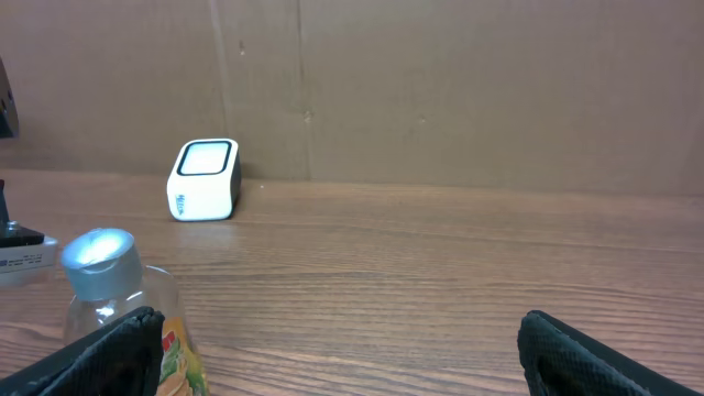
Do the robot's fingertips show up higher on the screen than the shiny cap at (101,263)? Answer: No
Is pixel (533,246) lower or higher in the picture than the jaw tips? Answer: Higher
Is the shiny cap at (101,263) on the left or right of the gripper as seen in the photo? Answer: Left
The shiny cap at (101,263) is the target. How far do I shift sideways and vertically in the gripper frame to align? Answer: 12.2 cm to the left; 3.1 cm down
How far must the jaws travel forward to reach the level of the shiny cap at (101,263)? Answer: Approximately 7.1 cm
